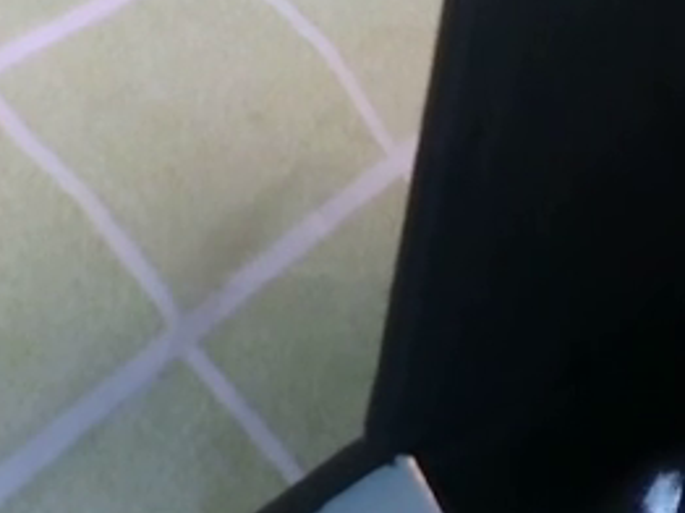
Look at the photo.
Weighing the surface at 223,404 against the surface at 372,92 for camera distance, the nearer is the surface at 223,404.
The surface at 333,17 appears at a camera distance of twenty-two centimetres.
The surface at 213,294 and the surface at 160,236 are one centimetre apart.
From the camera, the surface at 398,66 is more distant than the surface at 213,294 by three centimetres.
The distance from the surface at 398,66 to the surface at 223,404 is six centimetres.
